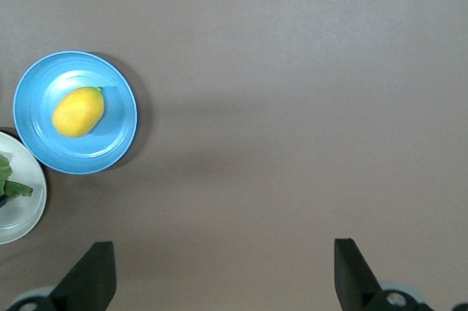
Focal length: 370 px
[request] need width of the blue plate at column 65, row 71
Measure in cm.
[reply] 18.9 cm
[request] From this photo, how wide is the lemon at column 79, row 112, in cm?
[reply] 5.7 cm
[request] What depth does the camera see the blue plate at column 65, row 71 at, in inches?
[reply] 22.9 in
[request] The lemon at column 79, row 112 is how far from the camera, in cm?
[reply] 53.5 cm
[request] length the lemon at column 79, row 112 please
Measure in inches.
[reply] 3.4 in
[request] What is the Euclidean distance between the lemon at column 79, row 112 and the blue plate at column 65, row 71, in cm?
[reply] 9.0 cm
